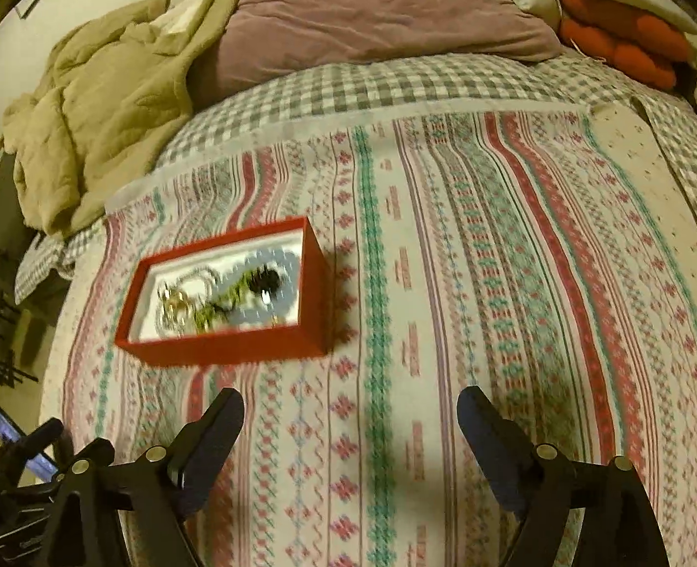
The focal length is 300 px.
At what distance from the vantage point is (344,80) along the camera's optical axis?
0.39 m

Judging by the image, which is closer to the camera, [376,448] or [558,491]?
[558,491]

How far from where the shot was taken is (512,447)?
2.66 inches

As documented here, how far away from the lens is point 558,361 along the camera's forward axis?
0.554 feet

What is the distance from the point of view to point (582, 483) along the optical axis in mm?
49

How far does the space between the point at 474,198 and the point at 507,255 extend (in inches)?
2.71

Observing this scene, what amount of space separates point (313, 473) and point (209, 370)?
0.12 m

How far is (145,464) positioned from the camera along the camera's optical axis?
59 millimetres

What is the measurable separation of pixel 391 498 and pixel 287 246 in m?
0.19

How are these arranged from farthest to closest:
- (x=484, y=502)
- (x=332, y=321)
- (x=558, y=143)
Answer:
(x=558, y=143) → (x=332, y=321) → (x=484, y=502)

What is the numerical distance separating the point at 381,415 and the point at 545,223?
0.22 metres

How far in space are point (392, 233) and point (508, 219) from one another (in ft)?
0.35

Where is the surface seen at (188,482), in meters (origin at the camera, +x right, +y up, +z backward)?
(-0.043, -0.052, -0.060)

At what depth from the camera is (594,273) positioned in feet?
0.64

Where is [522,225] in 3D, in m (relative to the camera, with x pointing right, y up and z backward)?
(0.154, 0.054, -0.234)

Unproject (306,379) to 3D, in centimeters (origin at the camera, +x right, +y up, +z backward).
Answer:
(-3.1, -6.9, -20.9)

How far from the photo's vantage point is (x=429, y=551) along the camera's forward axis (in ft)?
0.41

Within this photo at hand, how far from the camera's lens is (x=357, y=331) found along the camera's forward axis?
22.3cm

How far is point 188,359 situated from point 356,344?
138mm

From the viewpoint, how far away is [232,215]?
12.77 inches

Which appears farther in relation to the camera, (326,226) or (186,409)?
(326,226)

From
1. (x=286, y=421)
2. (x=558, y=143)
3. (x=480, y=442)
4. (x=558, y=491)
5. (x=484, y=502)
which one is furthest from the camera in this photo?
(x=558, y=143)

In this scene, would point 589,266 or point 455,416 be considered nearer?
point 455,416
